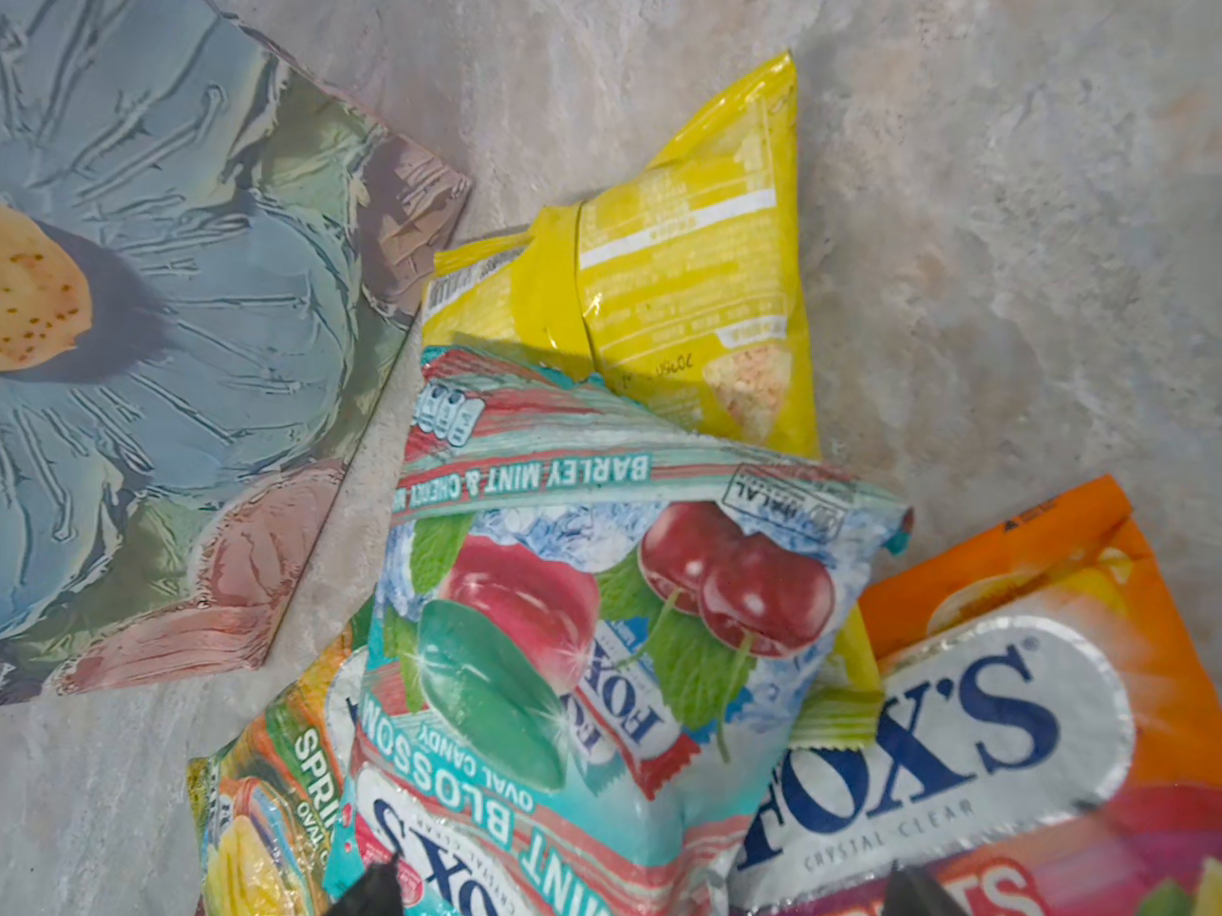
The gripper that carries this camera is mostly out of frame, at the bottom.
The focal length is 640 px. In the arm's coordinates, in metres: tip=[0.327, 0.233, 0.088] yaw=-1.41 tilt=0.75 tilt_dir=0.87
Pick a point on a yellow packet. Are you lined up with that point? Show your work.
Yellow packet: at (671, 263)
Spot straight below the gripper: (723, 832)
Error right in the image: about -0.014 m
Error up in the image: about 0.111 m
Image right, in the arm's axes = (cos(yaw), sin(yaw)) = (cos(-1.41), sin(-1.41)) = (0.160, -0.987)
Image up, in the arm's axes = (-sin(yaw), cos(yaw)) = (0.987, 0.160)
Move = error right * image right + error up * image up = -0.014 * (0.160, -0.987) + 0.111 * (0.987, 0.160) = (0.107, 0.032) m
New position = tip + move = (0.327, 0.233) + (0.107, 0.032) = (0.434, 0.265) m
Length of the move = sqrt(0.107^2 + 0.032^2) = 0.112 m
Lined up (within 0.02 m)? 0.112 >= 0.02, so no
